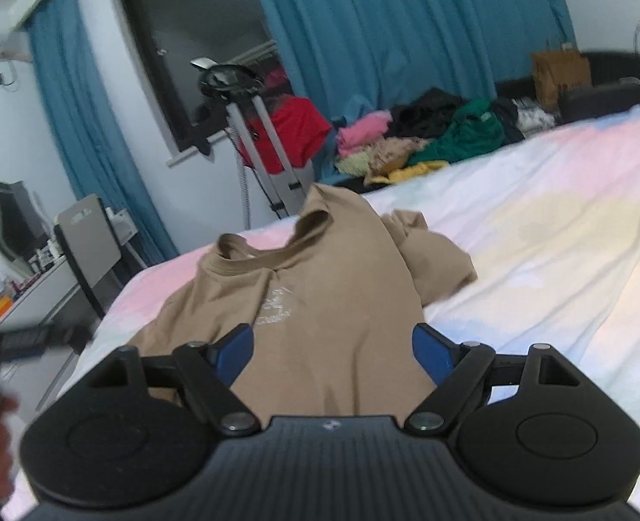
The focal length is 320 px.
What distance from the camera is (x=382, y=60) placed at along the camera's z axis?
1294mm

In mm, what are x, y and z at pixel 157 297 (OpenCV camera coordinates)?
(-290, 66, 520)

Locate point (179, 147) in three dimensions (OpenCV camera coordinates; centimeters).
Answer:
(-82.8, -65.5, 167.7)

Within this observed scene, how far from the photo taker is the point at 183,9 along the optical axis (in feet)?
4.282

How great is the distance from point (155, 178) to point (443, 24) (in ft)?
5.823

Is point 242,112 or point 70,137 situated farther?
point 70,137

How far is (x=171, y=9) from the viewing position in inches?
51.11

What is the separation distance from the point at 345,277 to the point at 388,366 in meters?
0.127

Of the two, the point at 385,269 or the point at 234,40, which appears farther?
the point at 234,40

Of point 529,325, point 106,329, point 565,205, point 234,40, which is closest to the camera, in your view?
point 529,325

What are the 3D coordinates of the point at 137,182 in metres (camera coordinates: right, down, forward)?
(-1.092, -0.455, 1.660)

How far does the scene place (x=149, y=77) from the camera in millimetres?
1477

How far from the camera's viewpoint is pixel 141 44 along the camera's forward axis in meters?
1.378

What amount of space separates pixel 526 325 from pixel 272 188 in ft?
3.209

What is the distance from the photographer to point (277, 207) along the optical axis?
1.121 meters

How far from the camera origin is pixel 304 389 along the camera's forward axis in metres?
0.243

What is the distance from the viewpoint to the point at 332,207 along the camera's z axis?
0.432 m

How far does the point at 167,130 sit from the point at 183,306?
155.8 centimetres

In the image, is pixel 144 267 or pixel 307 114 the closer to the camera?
pixel 307 114

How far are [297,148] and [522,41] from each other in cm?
131.3

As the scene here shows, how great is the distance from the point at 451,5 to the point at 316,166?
107.3 centimetres

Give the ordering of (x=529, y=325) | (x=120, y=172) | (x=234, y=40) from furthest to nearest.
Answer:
(x=120, y=172)
(x=234, y=40)
(x=529, y=325)

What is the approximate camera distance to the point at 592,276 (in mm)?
221
